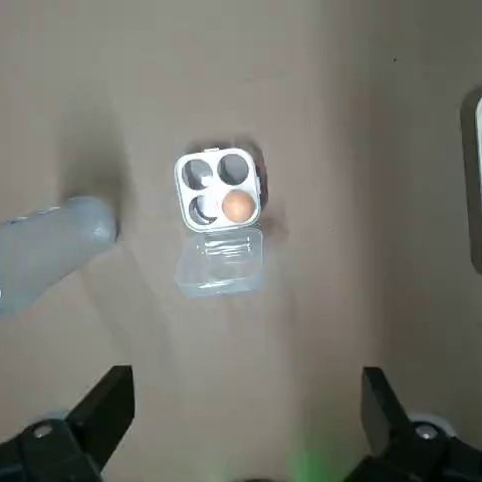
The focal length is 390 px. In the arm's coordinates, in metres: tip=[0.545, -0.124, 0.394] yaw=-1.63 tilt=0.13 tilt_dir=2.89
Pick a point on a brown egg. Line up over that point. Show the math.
Brown egg: pixel (239, 205)
Where the gripper would land: (276, 211)
Error right in the image: about -0.044 m
Error up in the image: about 0.017 m
Image right, in the arm's axes = (cos(yaw), sin(yaw)) = (cos(-1.63), sin(-1.63)) = (-0.059, -0.998)
Image up, in the arm's axes = (-sin(yaw), cos(yaw)) = (0.998, -0.059)
Move = error right * image right + error up * image up = -0.044 * (-0.059, -0.998) + 0.017 * (0.998, -0.059) = (0.020, 0.043) m
Target = tip + move = (0.545, -0.124) + (0.020, 0.043) = (0.565, -0.081) m
Length of the move = sqrt(0.020^2 + 0.043^2) = 0.047 m
Lined up before the move (within 0.02 m)? 0.047 >= 0.02, so no
